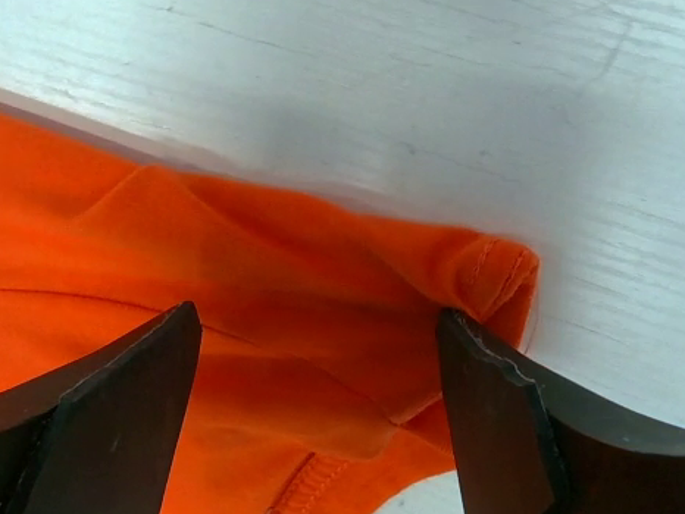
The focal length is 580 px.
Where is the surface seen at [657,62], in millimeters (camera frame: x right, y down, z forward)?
(65, -40, 117)

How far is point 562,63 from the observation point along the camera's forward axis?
0.122m

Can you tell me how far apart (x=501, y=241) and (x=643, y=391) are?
0.058m

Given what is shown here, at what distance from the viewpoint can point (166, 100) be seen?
148mm

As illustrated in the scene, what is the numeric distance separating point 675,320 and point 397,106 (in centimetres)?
8.6

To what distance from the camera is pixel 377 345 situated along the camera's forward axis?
155 mm

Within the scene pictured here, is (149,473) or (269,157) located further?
(269,157)

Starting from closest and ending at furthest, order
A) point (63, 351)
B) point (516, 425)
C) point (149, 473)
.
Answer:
point (516, 425), point (149, 473), point (63, 351)

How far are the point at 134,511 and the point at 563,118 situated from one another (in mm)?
119

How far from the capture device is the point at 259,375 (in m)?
0.166

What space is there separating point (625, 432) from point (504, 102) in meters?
0.079

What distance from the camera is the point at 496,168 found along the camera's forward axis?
0.135m

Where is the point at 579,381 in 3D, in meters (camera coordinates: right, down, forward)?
(0.064, 0.033, 0.154)

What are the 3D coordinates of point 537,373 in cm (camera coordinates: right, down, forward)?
(3.4, 2.0, 10.1)

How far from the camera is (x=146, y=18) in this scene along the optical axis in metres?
0.140

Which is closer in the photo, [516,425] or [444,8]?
[516,425]

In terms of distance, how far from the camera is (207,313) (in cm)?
16.2

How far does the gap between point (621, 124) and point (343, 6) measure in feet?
0.217

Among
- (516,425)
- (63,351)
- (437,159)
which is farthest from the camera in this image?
(63,351)

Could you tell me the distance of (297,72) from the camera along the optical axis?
137mm

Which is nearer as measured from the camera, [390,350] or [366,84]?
[366,84]

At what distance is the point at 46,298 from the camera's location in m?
0.173

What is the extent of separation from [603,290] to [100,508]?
119mm
